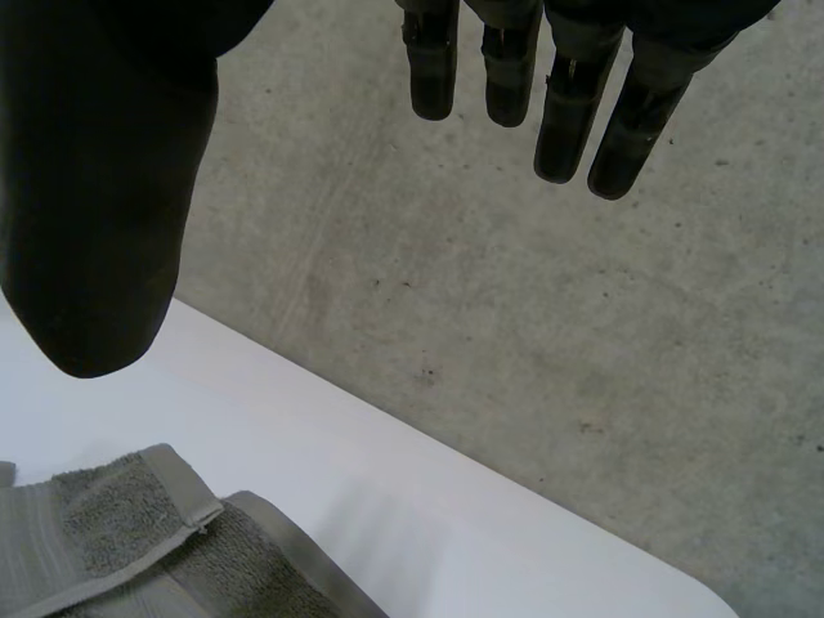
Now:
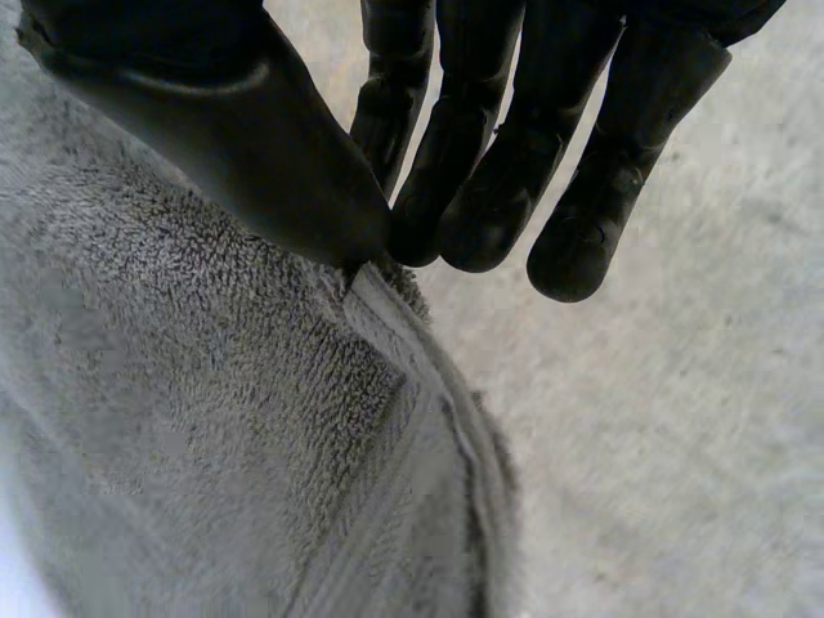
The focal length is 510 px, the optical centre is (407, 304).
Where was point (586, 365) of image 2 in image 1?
[538, 218]
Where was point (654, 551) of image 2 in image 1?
[632, 388]
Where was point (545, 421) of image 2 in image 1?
[505, 287]
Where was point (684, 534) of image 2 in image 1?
[657, 364]
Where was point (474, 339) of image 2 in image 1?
[415, 217]
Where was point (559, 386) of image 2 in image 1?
[514, 247]
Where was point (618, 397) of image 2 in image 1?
[575, 244]
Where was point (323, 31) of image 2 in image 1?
out of view
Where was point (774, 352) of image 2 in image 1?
[718, 165]
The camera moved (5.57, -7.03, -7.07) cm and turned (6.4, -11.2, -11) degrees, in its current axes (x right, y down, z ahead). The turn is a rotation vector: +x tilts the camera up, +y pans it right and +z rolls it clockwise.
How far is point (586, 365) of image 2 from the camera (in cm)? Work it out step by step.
Same point in image 1: (538, 218)
Lens distortion: small
With the camera's turn undone = (538, 218) rotated by (-6.4, 11.2, 11) degrees = (659, 309)
Parallax in x = 659 - 586 = 73 px
Pixels from centre = 659 - 407 = 252 px
Depth = (focal length * move right - pixels from centre * move ahead) / parallax = (510 * 5.57 - 252 * (-7.07)) / 73 = (2840.7 - (-1781.64)) / 73 = 4622.34 / 73 = 63.3 cm
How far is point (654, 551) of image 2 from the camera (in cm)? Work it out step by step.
Same point in image 1: (632, 388)
Lens distortion: small
With the camera's turn undone = (632, 388) rotated by (-6.4, 11.2, 11) degrees = (743, 520)
Parallax in x = 743 - 654 = 89 px
Pixels from centre = 743 - 407 = 336 px
Depth = (focal length * move right - pixels from centre * move ahead) / parallax = (510 * 5.57 - 336 * (-7.07)) / 89 = (2840.7 - (-2375.52)) / 89 = 5216.22 / 89 = 58.6 cm
